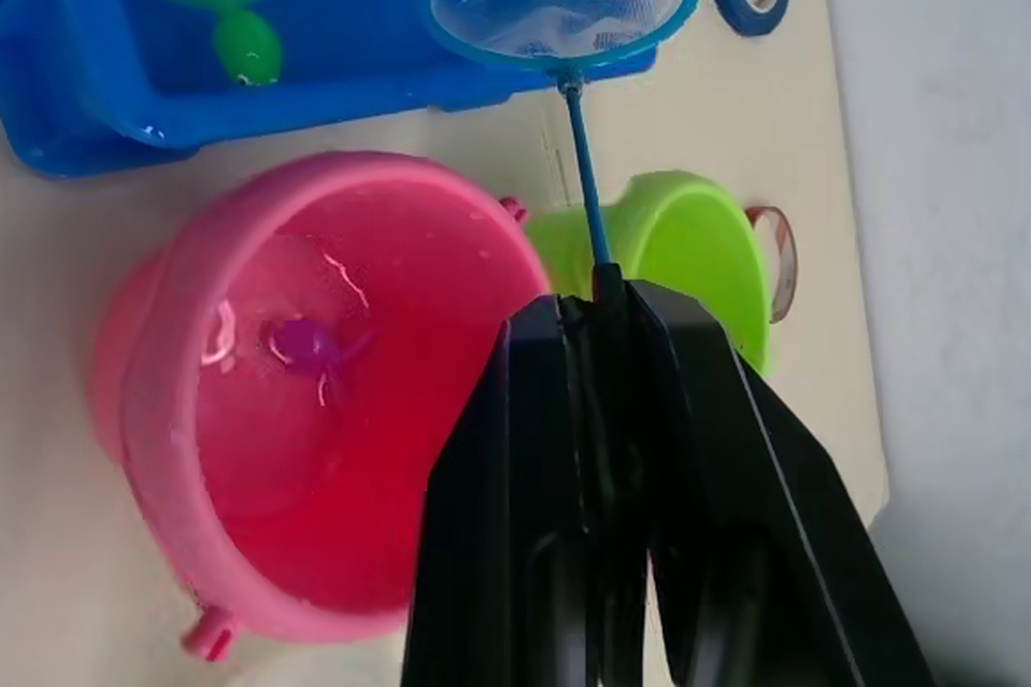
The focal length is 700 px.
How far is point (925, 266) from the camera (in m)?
0.626
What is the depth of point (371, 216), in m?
0.186
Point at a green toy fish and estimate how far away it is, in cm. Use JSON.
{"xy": [246, 43], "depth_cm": 21.5}
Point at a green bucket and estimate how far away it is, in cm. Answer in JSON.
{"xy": [709, 264], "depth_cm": 28.4}
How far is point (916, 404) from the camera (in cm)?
67.5
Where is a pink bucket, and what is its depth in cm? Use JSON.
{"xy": [278, 477], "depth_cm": 22.1}
